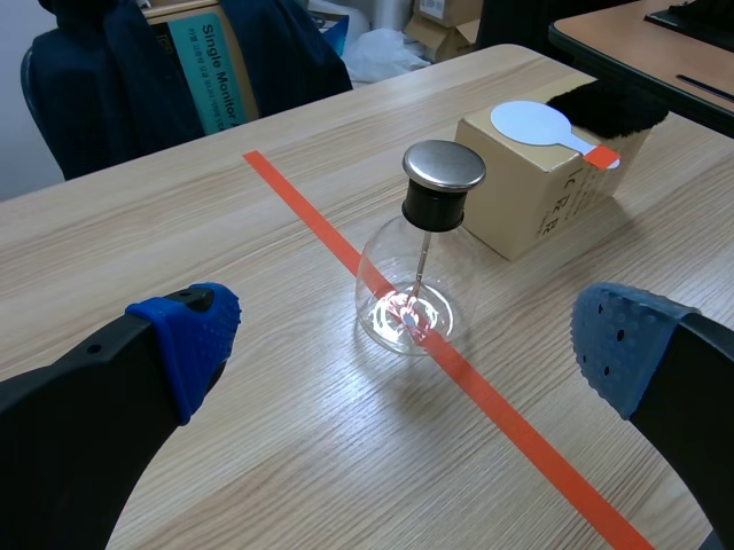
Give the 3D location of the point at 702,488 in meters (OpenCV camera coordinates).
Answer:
(0.057, 0.035, 0.077)

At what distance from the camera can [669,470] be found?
0.990 ft

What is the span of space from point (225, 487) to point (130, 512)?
0.058 m

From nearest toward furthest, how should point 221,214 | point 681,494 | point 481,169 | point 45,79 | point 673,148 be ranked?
point 481,169 < point 681,494 < point 221,214 < point 45,79 < point 673,148

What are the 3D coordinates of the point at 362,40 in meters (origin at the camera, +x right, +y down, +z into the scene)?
(-0.040, -1.219, 2.233)

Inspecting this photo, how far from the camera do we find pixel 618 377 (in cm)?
9.0

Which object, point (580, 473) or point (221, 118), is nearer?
point (580, 473)

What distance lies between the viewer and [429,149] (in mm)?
271

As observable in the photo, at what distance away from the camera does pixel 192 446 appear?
0.305 metres

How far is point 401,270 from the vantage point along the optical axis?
309 mm

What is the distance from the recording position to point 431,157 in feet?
0.872

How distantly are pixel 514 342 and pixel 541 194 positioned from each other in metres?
0.123

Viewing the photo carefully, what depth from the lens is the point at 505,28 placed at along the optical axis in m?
1.094

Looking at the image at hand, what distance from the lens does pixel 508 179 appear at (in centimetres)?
38.0

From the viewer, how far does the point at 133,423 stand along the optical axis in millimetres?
83

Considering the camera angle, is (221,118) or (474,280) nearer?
(474,280)

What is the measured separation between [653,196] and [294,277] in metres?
0.404

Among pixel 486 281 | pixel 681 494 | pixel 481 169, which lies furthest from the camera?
pixel 486 281

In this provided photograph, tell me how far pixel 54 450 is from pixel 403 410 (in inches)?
10.89

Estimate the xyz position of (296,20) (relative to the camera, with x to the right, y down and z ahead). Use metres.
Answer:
(-0.107, -0.381, 0.643)

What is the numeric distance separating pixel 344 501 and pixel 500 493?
0.101 m

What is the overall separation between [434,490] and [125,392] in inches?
9.99

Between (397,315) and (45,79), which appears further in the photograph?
(45,79)
